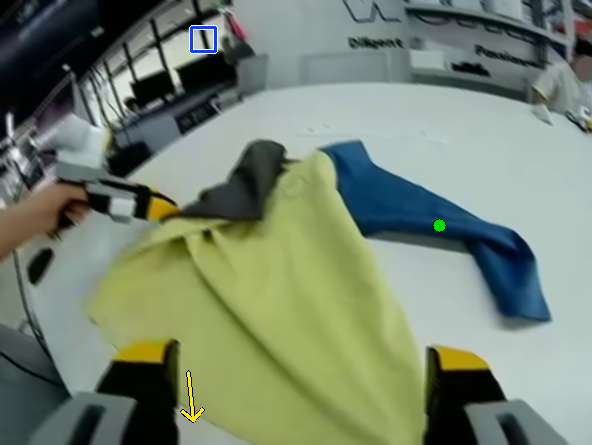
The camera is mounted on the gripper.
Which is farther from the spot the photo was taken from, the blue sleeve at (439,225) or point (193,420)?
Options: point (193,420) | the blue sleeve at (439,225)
the blue sleeve at (439,225)
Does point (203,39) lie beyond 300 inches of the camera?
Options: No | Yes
No
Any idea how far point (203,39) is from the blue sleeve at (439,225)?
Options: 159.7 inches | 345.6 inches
159.7 inches
